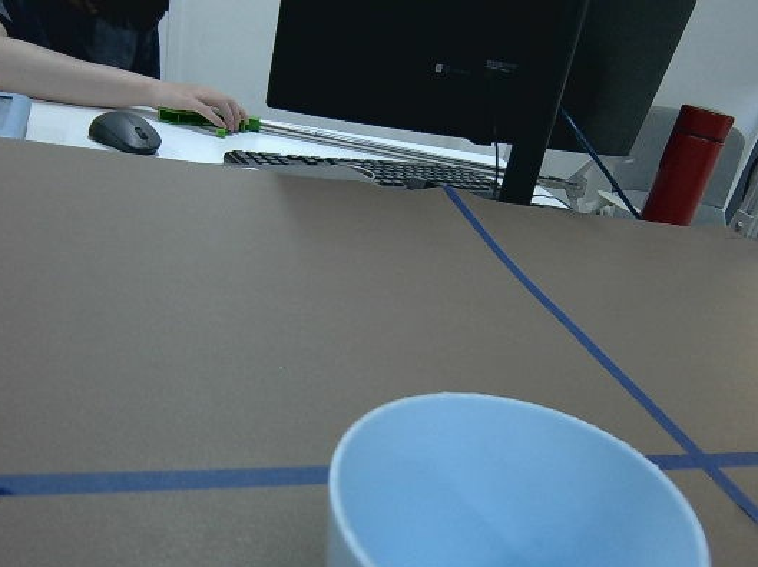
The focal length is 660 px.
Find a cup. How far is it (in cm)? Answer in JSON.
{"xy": [512, 550], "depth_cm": 18.0}
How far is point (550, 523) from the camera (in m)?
0.17
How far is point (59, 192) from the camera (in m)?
0.44
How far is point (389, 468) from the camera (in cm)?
16.6
